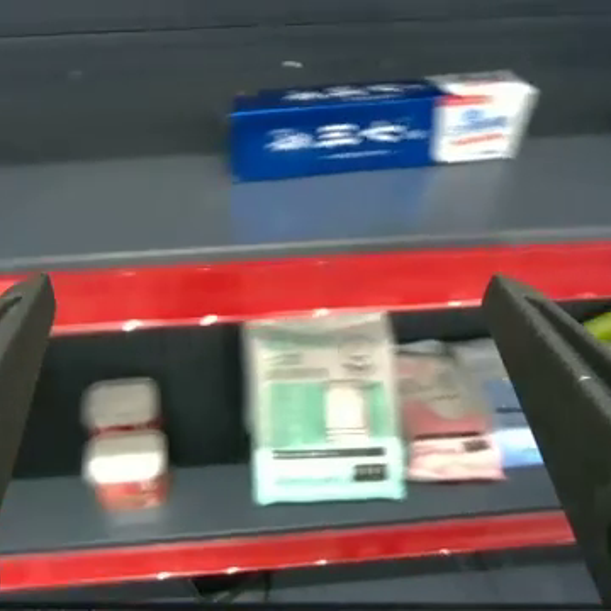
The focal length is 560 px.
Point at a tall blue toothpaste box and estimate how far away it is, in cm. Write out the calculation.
Pixel: (341, 128)
Edges: (231, 137), (434, 122)
Size in the image = sqrt((434 - 231)^2 + (137 - 122)^2) = 204 px
True size ≈ 14.7 cm
Distance = focal length * true size / size in the image = 560 * 14.7 / 204 = 40.4 cm
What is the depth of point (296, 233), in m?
0.34
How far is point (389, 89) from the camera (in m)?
0.40
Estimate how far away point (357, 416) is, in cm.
63.2
